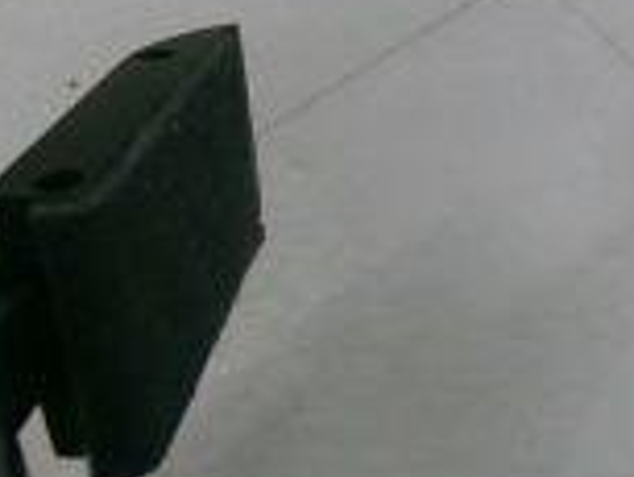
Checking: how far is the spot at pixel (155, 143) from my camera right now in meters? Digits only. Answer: 0.087
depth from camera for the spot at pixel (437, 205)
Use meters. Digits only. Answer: 0.136
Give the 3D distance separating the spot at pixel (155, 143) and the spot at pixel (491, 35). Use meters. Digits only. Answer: 0.080
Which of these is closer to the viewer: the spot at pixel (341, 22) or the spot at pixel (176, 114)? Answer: spot at pixel (176, 114)
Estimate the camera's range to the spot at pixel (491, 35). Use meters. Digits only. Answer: 0.148
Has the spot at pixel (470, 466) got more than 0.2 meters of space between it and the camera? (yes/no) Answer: No
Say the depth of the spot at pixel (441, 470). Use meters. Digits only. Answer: 0.119
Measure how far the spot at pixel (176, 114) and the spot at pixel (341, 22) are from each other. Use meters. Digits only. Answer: 0.070
